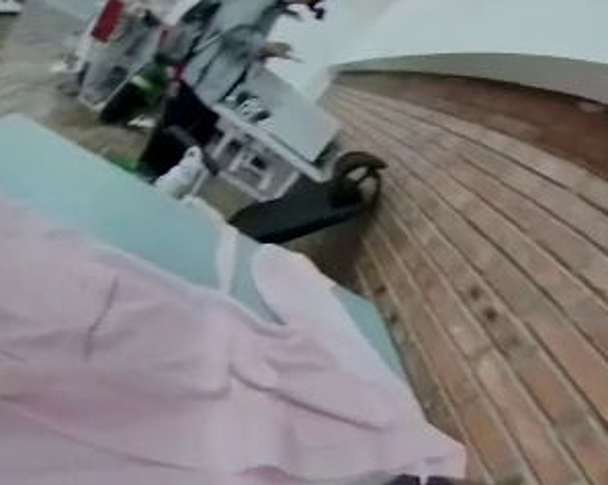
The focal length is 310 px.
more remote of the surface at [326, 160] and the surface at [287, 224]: The surface at [326, 160]
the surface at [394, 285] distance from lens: 70.5 cm
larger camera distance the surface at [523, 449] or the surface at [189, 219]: The surface at [189, 219]
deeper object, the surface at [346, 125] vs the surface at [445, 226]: The surface at [346, 125]
